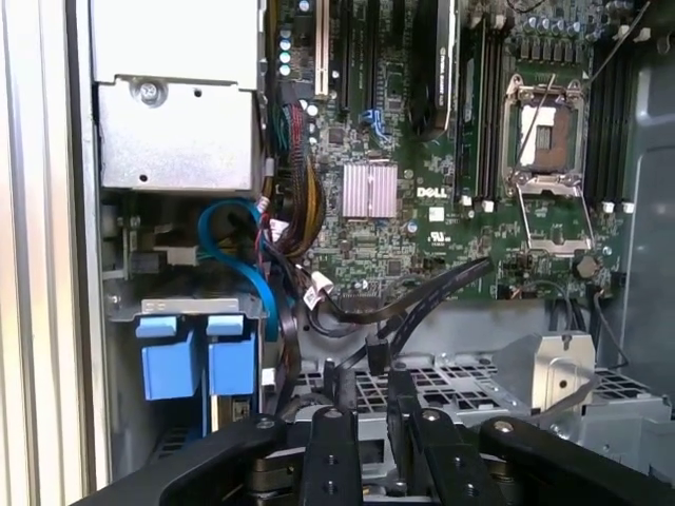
Estimate how far from the lens the processor socket at (x=548, y=137) is.
a) 217 millimetres
b) 360 millimetres
-> b
Estimate how far from the lens the spot at pixel (x=192, y=353) is.
a) 126 millimetres
b) 200 millimetres
c) 319 millimetres
-> b
What's the distance to the spot at pixel (x=656, y=169) from the camera position?
a) 180 millimetres
b) 357 millimetres
c) 1403 millimetres
d) 708 millimetres
-> b
Seen from the camera, which is farther off, the disk at (x=232, y=363) or the spot at pixel (x=563, y=433)?
a) the disk at (x=232, y=363)
b) the spot at pixel (x=563, y=433)
-> b
